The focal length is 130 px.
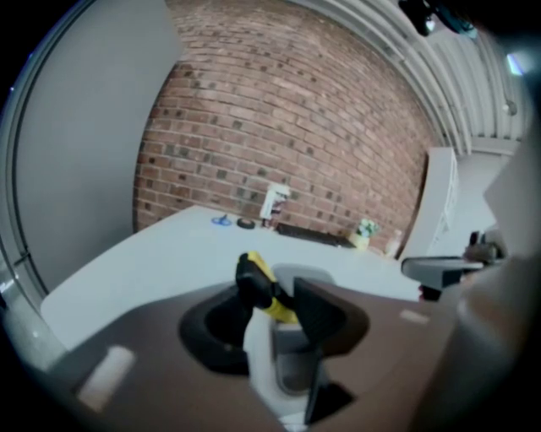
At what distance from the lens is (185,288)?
15.5cm

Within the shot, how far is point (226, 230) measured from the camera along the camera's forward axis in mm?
388

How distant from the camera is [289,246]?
0.414m

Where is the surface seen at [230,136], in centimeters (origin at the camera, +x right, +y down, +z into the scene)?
(-17.7, -34.3, 48.0)

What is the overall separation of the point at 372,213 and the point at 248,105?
3.163 ft

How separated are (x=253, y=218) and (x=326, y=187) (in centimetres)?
40.8

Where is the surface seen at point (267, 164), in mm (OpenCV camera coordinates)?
(-18, -231, 541)

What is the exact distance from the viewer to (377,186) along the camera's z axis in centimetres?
68.9

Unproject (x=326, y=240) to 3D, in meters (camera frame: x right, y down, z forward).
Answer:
(0.253, 0.112, 0.554)

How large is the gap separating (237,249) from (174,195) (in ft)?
1.462

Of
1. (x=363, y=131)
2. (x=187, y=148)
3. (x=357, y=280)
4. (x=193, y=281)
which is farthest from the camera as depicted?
(x=363, y=131)

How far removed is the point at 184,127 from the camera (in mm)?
428

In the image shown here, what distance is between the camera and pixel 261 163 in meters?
0.536

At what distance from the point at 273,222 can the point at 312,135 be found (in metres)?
0.458

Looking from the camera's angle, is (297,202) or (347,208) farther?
(347,208)

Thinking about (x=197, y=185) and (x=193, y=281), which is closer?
(x=193, y=281)

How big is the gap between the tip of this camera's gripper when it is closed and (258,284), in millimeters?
45

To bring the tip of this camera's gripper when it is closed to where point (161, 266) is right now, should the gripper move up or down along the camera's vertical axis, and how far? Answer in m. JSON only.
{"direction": "down", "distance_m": 0.034}

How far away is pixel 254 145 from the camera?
0.510 m

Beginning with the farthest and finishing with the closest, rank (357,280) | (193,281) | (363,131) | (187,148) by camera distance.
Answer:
(363,131), (187,148), (357,280), (193,281)

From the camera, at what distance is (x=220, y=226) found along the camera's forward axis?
0.401 meters

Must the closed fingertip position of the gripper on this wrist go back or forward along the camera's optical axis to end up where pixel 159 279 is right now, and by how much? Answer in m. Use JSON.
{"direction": "forward", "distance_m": 0.036}

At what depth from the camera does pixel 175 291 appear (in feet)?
0.467

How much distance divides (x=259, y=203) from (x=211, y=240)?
0.320 m

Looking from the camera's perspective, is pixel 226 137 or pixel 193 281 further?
pixel 226 137

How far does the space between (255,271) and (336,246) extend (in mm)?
571

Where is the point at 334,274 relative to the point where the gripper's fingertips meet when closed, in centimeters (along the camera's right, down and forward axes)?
(16.7, 11.2, 20.7)
